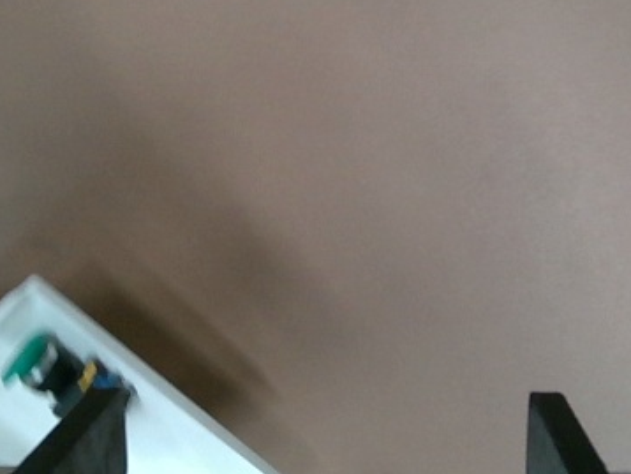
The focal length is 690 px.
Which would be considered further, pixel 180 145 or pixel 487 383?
pixel 487 383

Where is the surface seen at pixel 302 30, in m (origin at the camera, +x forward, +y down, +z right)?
(0.442, -0.136, -0.008)

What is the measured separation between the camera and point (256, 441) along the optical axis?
630 mm

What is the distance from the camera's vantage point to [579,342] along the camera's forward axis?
0.536 meters

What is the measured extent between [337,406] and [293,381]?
0.145ft

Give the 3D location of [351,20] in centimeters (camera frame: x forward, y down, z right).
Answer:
(43.4, -14.1, 2.4)

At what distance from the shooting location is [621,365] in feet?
1.781

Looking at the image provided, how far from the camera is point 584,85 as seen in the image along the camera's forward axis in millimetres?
435

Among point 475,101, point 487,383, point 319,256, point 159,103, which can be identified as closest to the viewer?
point 475,101

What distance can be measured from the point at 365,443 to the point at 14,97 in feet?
1.307

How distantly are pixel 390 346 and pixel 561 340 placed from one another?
5.35 inches

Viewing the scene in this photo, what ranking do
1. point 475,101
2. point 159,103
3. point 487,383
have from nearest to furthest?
point 475,101 → point 159,103 → point 487,383

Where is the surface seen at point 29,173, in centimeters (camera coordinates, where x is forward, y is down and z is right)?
(52.0, -4.8, -21.1)

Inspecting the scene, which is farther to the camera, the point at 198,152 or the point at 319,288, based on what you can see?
the point at 319,288

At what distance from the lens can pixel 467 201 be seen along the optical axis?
1.599 ft

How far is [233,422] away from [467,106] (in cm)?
34.7

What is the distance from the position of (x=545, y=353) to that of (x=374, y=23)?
0.973 feet

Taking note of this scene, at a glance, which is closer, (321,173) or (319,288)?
(321,173)

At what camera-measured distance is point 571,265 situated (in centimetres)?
50.3

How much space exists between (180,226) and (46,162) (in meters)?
0.107

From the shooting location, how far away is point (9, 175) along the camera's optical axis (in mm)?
522

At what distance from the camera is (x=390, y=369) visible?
1.872 feet

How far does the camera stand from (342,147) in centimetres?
47.9
